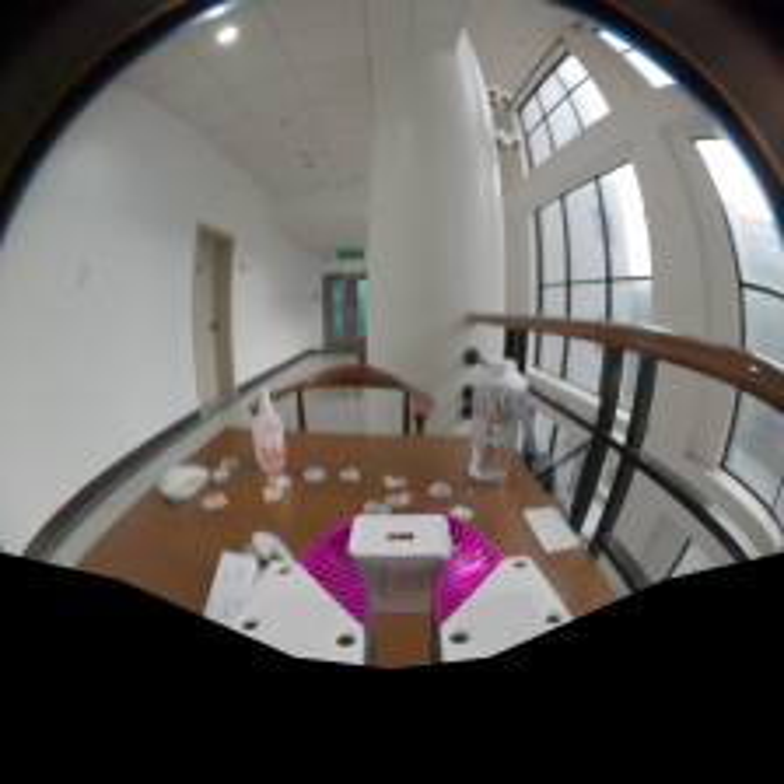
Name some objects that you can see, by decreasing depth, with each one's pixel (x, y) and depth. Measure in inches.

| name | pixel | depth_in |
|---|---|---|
| brown wooden chair | [418, 404] | 38.4 |
| white spray bottle | [267, 428] | 19.7 |
| clear plastic water bottle | [498, 393] | 17.5 |
| white computer mouse | [180, 481] | 15.7 |
| white paper note | [551, 530] | 14.2 |

